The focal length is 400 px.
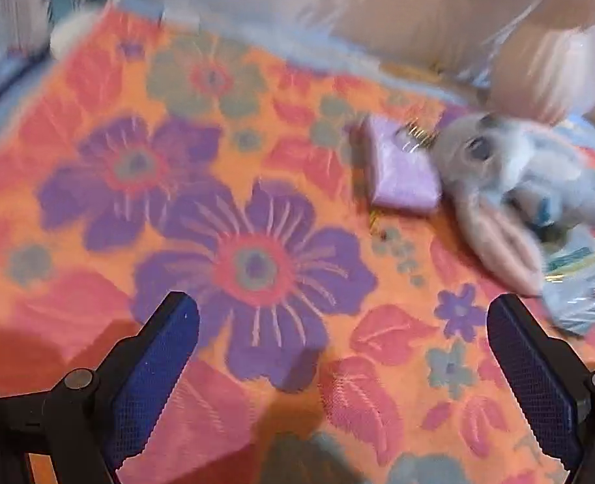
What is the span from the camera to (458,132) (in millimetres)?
223

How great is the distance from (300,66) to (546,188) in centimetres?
21.8

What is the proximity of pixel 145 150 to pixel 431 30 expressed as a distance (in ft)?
1.07

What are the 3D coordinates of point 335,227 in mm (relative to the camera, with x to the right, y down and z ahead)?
(20, -7, 212)

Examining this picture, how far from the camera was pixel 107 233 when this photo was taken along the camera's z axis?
0.592 ft

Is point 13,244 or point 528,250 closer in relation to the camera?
point 13,244

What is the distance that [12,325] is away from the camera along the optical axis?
0.14 meters

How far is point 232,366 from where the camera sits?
15.6 cm

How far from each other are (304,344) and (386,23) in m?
0.35

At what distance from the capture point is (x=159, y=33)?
0.907 ft

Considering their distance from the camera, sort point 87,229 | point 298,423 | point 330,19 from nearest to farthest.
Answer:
point 298,423, point 87,229, point 330,19

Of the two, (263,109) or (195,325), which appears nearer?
(195,325)

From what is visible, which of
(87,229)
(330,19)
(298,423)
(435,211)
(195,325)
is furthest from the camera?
(330,19)

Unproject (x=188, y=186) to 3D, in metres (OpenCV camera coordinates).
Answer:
(-0.059, -0.028, 0.209)

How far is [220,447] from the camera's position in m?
0.13

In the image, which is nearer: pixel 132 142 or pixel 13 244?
pixel 13 244

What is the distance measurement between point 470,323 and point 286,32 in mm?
311

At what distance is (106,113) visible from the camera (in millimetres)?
230

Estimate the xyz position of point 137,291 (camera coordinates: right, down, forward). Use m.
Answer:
(-0.070, 0.023, 0.166)

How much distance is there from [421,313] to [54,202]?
195mm

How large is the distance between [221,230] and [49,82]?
172 millimetres

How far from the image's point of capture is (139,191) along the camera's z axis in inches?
7.89

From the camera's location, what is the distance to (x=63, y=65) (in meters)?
0.23
